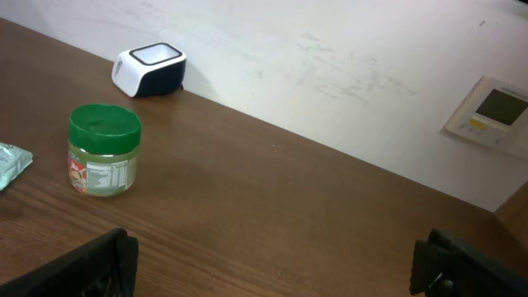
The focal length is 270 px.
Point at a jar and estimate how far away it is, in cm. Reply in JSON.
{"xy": [105, 124], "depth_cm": 26.7}
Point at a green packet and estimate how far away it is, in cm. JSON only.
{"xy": [15, 157], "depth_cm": 26.7}
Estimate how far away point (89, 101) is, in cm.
44.9
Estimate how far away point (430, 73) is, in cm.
54.4
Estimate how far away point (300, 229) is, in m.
0.366
